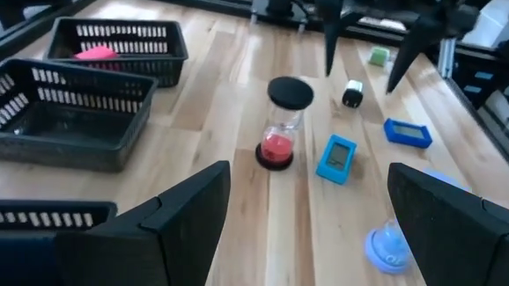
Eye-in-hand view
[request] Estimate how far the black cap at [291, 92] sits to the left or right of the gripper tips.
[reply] left: 4 millimeters
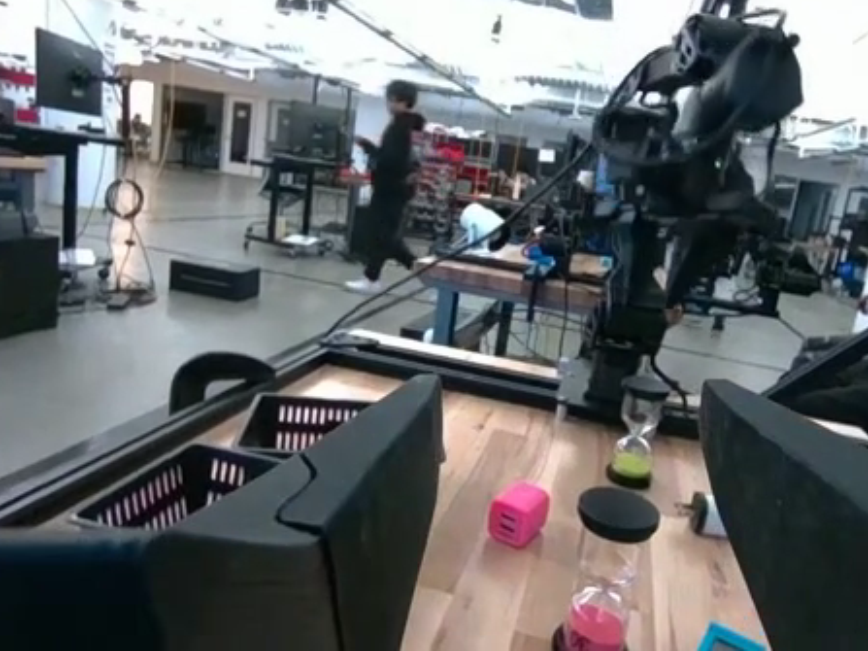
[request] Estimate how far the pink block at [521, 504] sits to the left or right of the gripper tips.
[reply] left: 7 millimeters
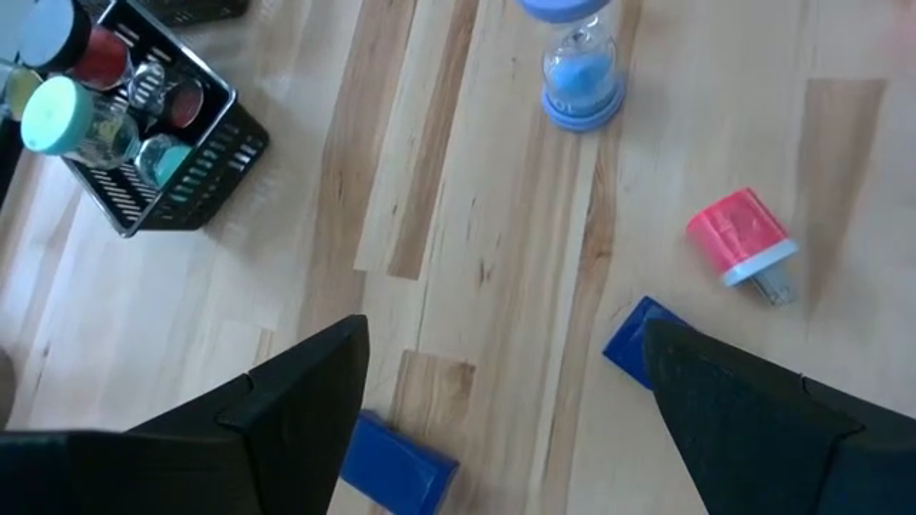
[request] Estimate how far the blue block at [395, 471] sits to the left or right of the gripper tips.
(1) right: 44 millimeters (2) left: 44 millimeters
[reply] 2
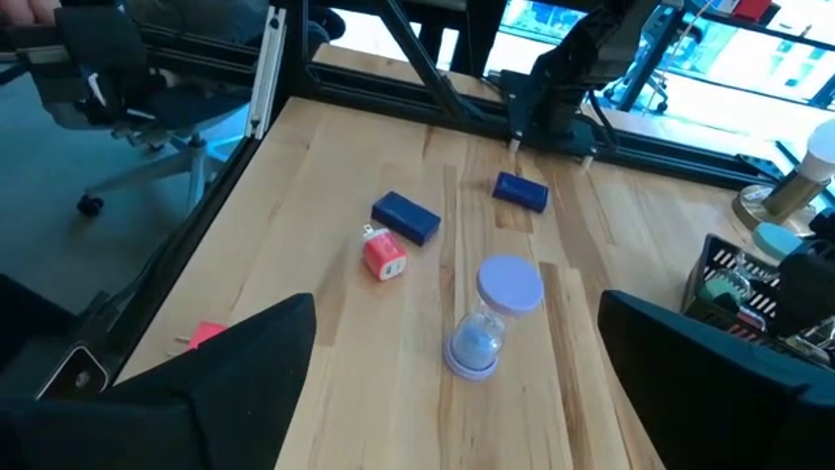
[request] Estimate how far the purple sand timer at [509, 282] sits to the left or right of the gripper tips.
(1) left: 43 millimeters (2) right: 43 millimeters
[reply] 2
